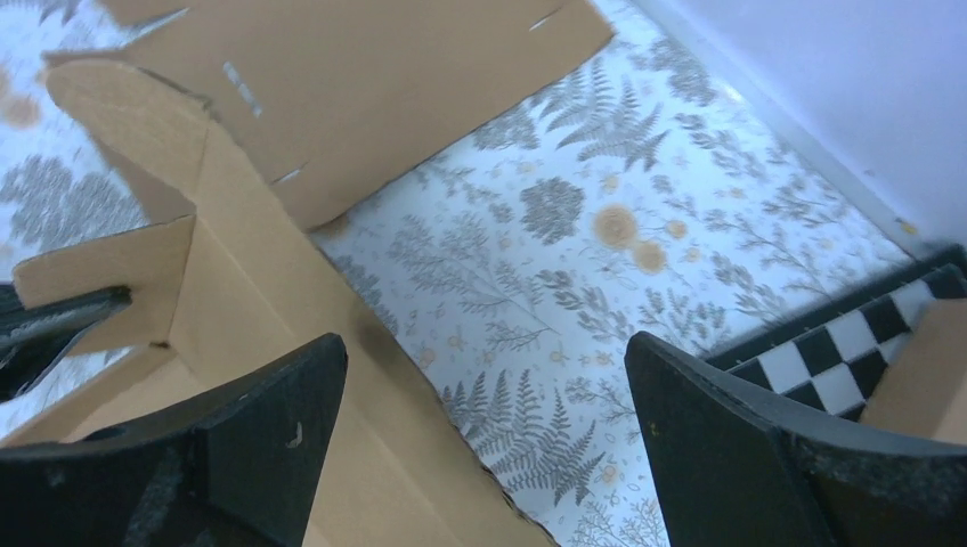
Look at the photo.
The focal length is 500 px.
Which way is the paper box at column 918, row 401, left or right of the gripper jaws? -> right
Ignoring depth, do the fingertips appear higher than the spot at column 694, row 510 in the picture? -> yes
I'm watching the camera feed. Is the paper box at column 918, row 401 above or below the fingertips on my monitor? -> below
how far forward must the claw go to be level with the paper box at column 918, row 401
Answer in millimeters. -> around 90mm
